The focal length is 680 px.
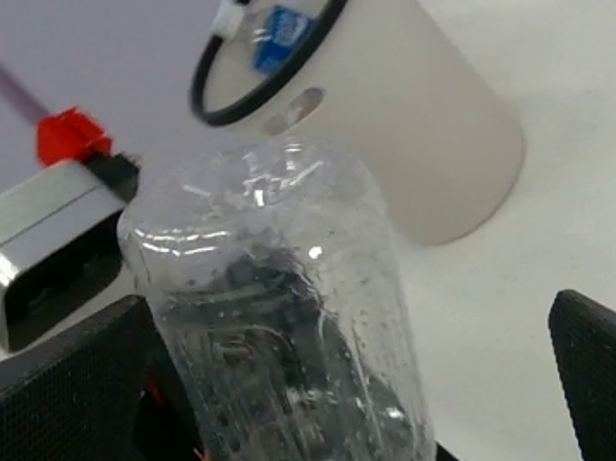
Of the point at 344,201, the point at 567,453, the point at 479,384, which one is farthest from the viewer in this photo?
the point at 479,384

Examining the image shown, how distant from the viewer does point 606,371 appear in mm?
113

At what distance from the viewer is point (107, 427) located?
12.6 centimetres

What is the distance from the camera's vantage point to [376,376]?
0.602ft

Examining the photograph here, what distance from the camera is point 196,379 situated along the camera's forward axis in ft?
0.596

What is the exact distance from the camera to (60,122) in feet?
0.695

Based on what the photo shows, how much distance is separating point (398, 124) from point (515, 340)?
0.188 meters

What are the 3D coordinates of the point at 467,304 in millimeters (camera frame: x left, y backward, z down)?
(-135, -563, 62)

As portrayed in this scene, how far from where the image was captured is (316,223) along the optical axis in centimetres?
17.1

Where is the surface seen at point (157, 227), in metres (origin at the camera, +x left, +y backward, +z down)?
(0.037, -0.171, -0.001)

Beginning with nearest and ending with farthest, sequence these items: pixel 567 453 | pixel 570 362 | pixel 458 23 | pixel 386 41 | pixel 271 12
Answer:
pixel 570 362 < pixel 567 453 < pixel 386 41 < pixel 271 12 < pixel 458 23

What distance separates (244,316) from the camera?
17.1 cm

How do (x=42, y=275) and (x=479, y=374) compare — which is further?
(x=479, y=374)

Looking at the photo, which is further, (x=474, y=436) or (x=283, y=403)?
(x=474, y=436)

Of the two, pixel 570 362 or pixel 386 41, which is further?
pixel 386 41

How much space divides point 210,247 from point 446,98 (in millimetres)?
398

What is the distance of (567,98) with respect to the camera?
0.592m

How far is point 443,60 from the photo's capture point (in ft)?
1.710

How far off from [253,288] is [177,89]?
27.00 inches

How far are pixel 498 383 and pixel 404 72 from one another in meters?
0.243

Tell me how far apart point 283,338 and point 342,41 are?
1.060 ft

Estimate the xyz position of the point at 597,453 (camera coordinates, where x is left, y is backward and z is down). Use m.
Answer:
(-0.052, -0.118, 0.040)

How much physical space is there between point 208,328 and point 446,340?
419 mm
